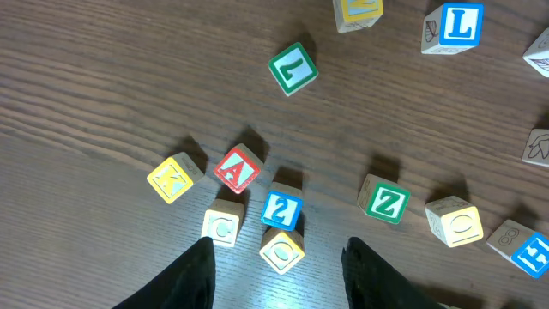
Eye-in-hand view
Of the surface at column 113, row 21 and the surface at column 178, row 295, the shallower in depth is the surface at column 178, row 295.
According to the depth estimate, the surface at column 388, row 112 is 24.7 cm from the camera.
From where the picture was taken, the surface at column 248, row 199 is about 26.4 cm away.
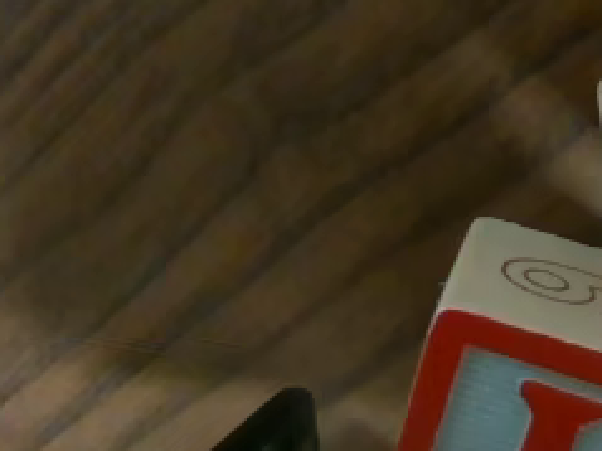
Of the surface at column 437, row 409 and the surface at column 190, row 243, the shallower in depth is the surface at column 437, row 409.
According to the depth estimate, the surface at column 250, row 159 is 11.6 cm from the camera.
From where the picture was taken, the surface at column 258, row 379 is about 12.6 cm away.
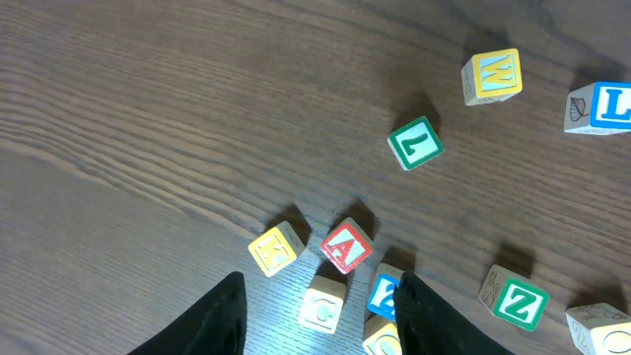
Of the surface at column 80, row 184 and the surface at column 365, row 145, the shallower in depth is the surface at column 365, row 145.
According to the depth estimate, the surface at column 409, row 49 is 25.7 cm from the camera.
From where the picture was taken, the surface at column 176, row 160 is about 29.6 cm away.
